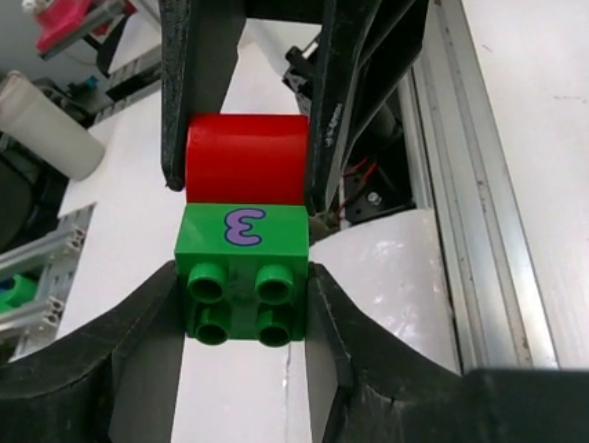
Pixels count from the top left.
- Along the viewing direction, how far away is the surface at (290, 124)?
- Roughly 14.2 centimetres from the viewpoint.
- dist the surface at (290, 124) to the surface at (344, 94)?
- Approximately 1.7 centimetres.
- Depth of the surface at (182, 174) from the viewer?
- 14.4 centimetres.
